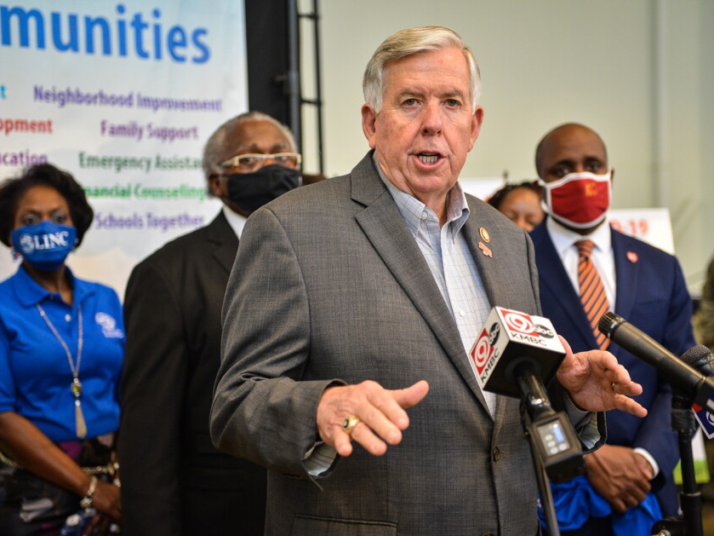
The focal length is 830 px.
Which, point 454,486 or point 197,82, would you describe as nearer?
point 454,486

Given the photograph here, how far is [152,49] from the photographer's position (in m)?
4.19

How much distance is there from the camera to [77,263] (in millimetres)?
4008

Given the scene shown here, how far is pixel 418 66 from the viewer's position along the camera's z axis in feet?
6.42

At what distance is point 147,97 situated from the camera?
418cm

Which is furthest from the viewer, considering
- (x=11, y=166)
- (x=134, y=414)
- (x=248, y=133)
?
(x=11, y=166)

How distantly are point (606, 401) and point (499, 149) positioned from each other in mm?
5809

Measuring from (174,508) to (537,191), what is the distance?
8.79 feet

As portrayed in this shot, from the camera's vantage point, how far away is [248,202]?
307 cm

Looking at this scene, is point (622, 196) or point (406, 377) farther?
point (622, 196)

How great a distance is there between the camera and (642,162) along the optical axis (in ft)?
26.9

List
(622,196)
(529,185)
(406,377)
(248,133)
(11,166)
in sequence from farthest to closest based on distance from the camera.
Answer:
(622,196), (529,185), (11,166), (248,133), (406,377)

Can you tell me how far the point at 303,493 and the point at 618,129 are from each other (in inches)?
276

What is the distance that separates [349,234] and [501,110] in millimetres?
5827

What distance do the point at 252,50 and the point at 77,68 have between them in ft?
3.27

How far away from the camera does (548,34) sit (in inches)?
299

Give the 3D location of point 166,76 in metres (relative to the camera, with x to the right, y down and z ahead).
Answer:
(-0.98, -0.98, 4.24)

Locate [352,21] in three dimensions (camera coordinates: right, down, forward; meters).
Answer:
(-0.03, -1.93, 6.48)

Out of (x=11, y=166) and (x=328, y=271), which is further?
(x=11, y=166)

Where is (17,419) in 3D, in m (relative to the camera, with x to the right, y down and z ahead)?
(-1.31, 0.58, 3.18)

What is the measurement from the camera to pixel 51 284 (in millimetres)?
3567

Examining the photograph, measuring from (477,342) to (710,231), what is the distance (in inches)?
302

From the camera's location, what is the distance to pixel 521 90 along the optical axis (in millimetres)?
7512
